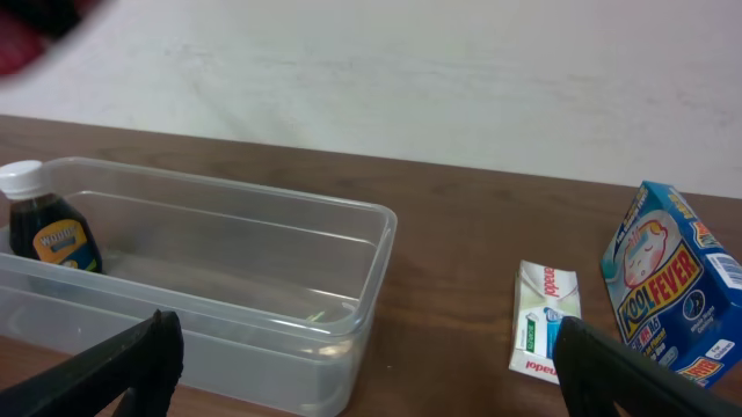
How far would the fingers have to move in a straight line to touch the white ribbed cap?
Distance is 32.4 centimeters.
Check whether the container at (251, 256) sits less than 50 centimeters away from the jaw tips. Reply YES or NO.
YES
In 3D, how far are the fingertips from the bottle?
Looks like 32.8 centimeters.
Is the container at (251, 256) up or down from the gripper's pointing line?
Go down.
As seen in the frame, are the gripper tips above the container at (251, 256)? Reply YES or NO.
NO.
